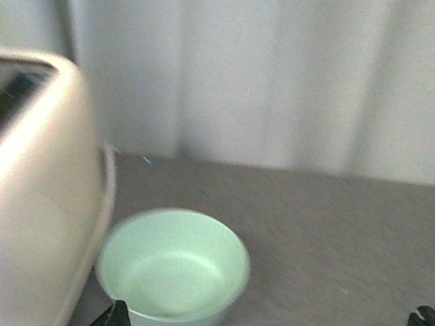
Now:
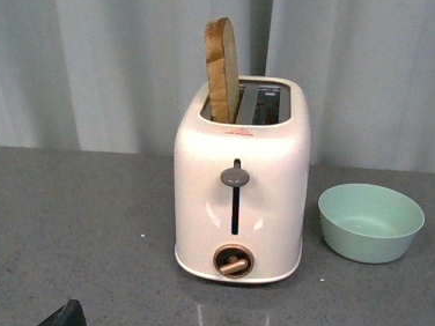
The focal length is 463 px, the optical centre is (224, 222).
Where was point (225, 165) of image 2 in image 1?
out of view
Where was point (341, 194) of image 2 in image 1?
[156, 223]
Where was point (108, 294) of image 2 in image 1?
out of view
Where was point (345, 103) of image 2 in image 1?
[197, 77]
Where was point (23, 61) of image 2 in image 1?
out of view
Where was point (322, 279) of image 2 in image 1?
out of view
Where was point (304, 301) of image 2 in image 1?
out of view
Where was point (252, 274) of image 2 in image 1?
out of view
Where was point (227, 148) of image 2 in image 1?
out of view
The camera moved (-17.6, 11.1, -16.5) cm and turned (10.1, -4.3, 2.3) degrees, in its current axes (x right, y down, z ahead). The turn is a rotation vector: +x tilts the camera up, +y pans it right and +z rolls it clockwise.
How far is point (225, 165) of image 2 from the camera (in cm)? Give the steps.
Match in image 1: out of view, so can't triangulate
Estimated depth: about 39.6 cm
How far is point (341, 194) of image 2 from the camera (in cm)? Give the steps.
Match in image 1: (156, 223)
Lens distortion: small
Corrected for the turn = (156, 223) rotated by (-10.1, 4.3, -2.3) degrees = (192, 307)
Shift in x = 192 - 341 = -149 px
Pixels from centre = 192 - 224 = -32 px
Depth = (focal length * move right - pixels from centre * move ahead) / shift = (463 * (-17.6) - (-32) * (-16.5)) / (-149) = (-8148.8 - 528) / (-149) = -8676.8 / (-149) = 58.2 cm
